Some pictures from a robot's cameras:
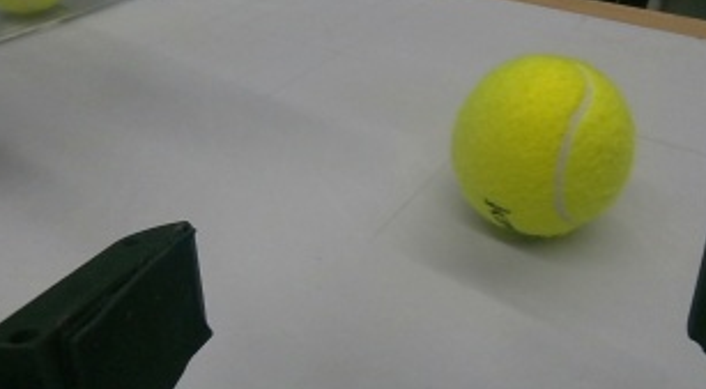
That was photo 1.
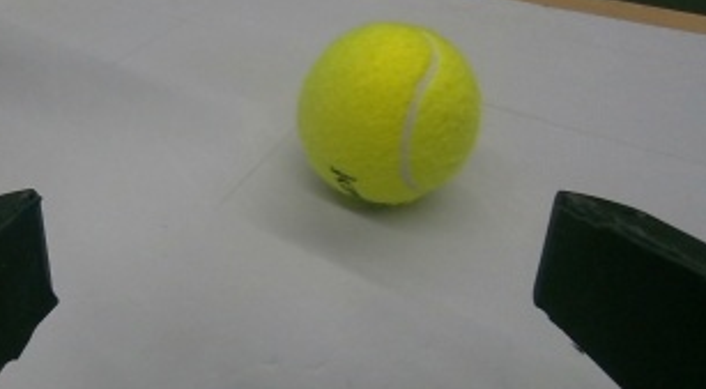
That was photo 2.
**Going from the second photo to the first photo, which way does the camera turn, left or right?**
Left.

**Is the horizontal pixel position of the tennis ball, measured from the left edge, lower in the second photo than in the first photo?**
Yes.

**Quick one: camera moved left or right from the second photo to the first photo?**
Left.

